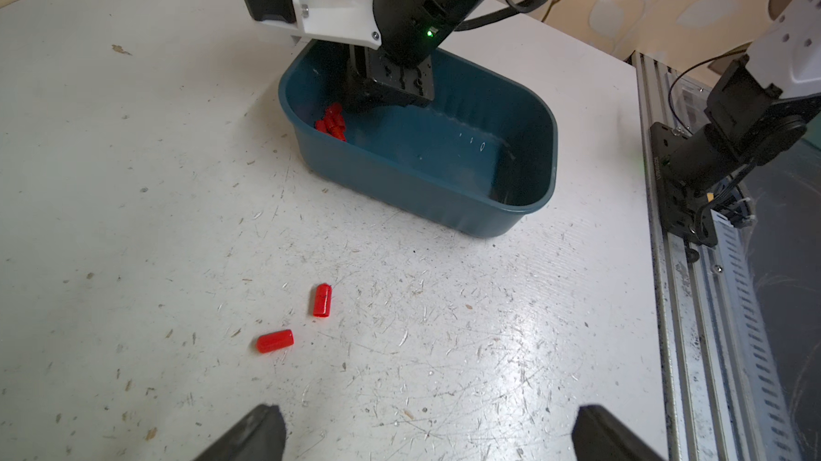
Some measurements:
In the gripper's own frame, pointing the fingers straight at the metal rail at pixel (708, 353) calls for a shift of 27.7 cm to the right and 14.3 cm down.
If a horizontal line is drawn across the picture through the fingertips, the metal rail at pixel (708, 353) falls above it.
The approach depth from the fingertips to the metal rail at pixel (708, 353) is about 16.6 cm.
